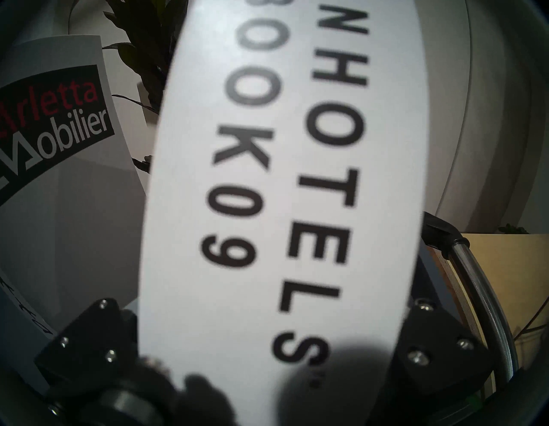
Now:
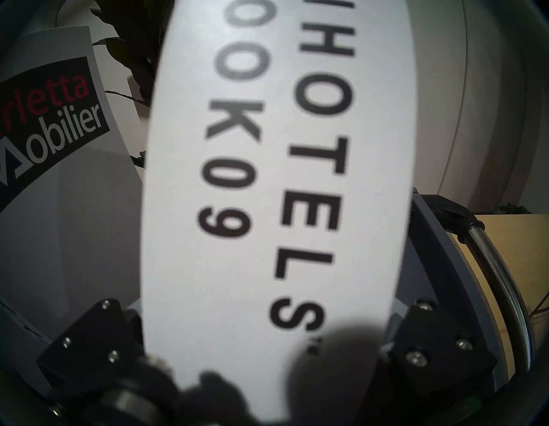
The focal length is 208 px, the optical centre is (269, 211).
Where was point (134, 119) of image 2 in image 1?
[142, 124]
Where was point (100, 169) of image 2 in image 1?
[102, 169]
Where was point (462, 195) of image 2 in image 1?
[461, 215]
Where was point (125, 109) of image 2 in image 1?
[133, 114]
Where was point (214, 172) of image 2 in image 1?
moved
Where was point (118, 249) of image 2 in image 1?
[114, 245]
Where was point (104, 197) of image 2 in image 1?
[104, 195]
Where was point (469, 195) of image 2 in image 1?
[468, 215]
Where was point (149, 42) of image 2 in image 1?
[160, 51]
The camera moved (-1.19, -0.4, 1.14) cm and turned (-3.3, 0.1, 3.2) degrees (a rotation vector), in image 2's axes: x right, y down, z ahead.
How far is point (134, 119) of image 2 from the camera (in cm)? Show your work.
Same point in image 1: (142, 124)
Lens distortion: too large to triangulate
Depth ≈ 130.4 cm
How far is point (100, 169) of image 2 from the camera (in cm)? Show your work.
Same point in image 1: (102, 169)
Lens distortion: too large to triangulate
Depth ≈ 15.9 cm
